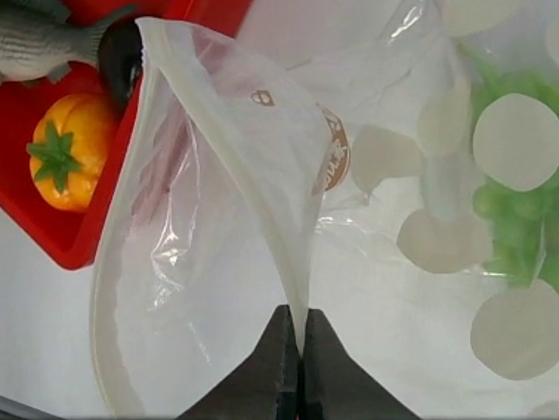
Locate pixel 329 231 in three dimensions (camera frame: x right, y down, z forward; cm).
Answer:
(3.0, 1.3, 35.0)

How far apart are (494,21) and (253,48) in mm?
146

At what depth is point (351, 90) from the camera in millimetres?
337

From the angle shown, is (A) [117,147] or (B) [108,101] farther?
(B) [108,101]

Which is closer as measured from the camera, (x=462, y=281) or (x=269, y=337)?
(x=269, y=337)

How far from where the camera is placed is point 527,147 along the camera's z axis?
0.971 feet

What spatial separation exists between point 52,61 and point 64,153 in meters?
0.088

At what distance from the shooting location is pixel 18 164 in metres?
0.431

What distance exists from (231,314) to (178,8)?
0.672 feet

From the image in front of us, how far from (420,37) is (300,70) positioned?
74 mm

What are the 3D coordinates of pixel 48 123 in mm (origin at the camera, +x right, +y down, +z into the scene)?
(-148, -55, 382)

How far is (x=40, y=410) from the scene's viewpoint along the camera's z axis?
56.3 centimetres

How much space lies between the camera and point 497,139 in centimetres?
30.3

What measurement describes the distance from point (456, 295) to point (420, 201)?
0.188ft

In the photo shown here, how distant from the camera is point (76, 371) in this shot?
20.59 inches

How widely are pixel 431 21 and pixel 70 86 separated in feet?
0.913

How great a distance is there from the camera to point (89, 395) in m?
0.519

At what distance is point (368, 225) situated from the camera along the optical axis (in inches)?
13.43

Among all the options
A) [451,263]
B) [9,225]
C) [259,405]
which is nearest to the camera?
[259,405]

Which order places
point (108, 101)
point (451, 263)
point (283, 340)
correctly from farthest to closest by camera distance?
point (108, 101), point (451, 263), point (283, 340)

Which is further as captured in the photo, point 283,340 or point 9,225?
point 9,225

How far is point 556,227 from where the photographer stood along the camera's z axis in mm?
294

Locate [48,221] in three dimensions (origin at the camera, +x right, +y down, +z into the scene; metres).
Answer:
(-0.156, 0.008, 0.398)
